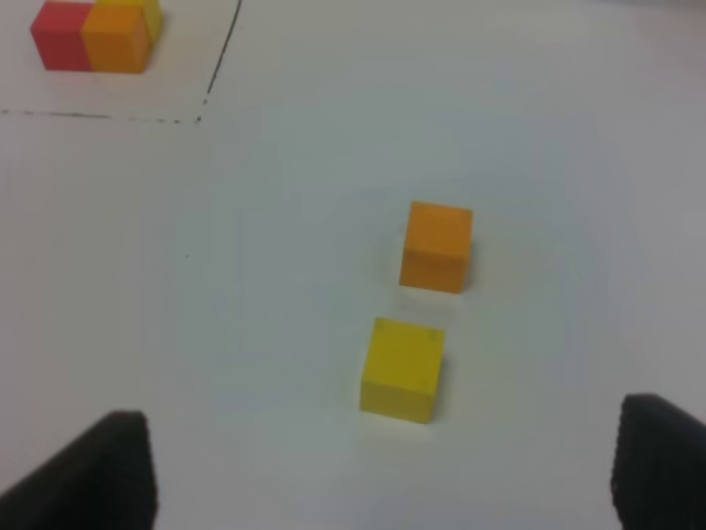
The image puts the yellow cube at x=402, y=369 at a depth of 36.3 cm.
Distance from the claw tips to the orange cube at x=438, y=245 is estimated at 30.2 cm.
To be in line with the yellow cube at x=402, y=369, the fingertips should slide 2.9 cm right.
